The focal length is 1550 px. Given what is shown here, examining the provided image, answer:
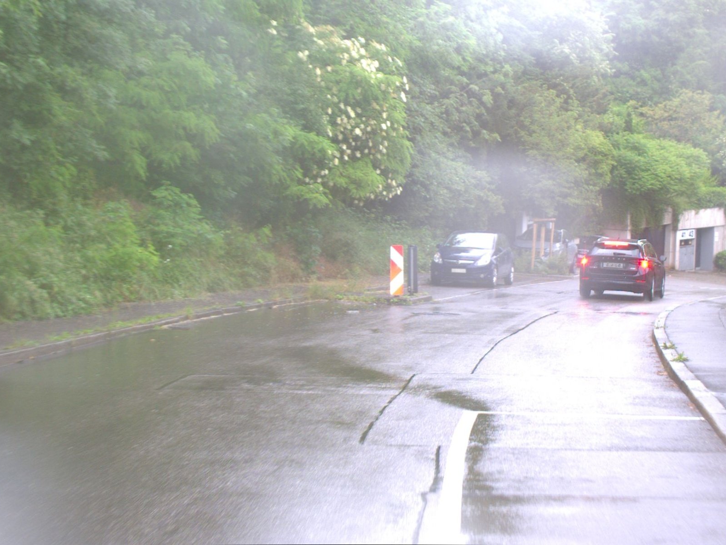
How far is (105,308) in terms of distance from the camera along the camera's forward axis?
75.0 feet

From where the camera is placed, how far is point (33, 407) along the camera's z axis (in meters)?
20.2

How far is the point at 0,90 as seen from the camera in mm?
23298

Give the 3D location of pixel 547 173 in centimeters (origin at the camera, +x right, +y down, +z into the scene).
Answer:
(653, -346, 5498)

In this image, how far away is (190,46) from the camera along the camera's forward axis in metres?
32.1

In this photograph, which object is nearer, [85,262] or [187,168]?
[85,262]

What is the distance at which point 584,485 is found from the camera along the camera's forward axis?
9612 mm

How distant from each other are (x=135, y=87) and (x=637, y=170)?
4551cm

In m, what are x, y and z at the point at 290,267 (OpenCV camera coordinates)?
(-1.56, -0.11, 33.61)

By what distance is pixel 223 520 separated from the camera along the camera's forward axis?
8278mm

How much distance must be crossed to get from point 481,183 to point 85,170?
2620 cm

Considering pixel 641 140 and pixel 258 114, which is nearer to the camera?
pixel 258 114

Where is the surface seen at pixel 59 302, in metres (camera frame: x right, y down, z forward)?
(-4.27, 0.42, 21.82)

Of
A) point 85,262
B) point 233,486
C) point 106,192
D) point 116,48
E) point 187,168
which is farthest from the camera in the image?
point 187,168

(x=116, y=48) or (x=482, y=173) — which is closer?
(x=116, y=48)

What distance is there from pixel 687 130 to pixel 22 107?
59.4m

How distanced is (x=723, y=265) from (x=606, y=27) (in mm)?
14199

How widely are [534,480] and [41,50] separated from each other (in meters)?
16.7

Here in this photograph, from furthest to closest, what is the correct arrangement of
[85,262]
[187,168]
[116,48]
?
[187,168]
[116,48]
[85,262]

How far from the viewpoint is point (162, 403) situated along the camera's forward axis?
13367mm

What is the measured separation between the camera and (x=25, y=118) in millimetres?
24174

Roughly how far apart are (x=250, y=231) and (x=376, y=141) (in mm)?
5623

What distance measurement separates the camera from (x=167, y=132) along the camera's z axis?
1153 inches
